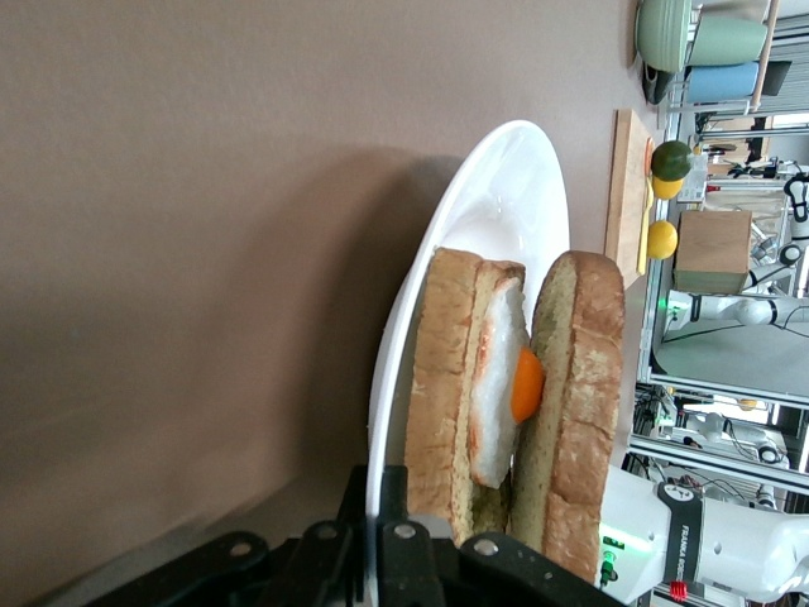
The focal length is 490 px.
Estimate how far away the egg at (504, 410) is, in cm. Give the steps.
Real size ~ 8.6 cm
Endpoints: (496, 488), (518, 281)
Size in the image = sqrt((518 - 496)**2 + (488 - 281)**2) = 208 px
Distance = focal length * real size / size in the image = 490 * 8.6 / 208 = 20.3 cm
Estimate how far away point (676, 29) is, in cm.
60.8
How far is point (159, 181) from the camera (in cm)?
10.2
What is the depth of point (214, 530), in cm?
12.6
